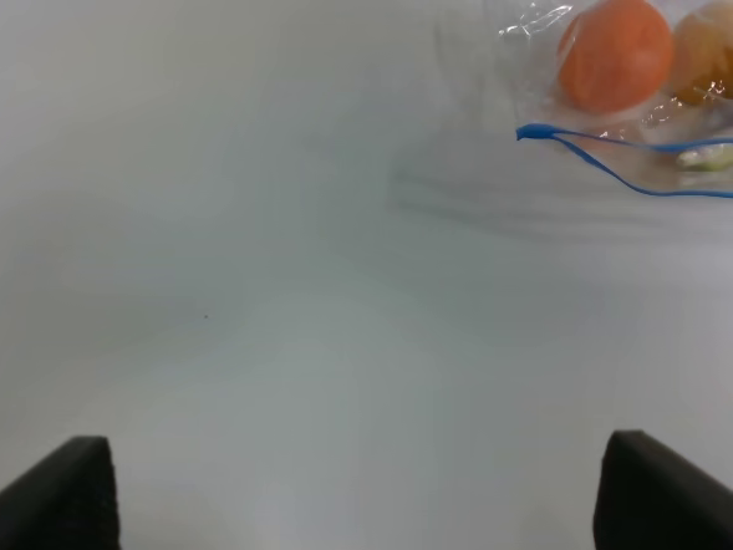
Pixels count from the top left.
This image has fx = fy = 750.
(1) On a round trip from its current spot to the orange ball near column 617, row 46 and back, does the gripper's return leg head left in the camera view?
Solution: yes
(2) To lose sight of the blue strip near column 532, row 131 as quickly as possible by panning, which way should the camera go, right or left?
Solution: left
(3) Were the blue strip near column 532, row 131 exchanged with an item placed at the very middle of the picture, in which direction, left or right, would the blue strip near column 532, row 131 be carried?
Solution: left
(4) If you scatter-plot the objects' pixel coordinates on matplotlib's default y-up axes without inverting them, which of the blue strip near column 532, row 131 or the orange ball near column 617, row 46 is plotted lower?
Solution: the orange ball
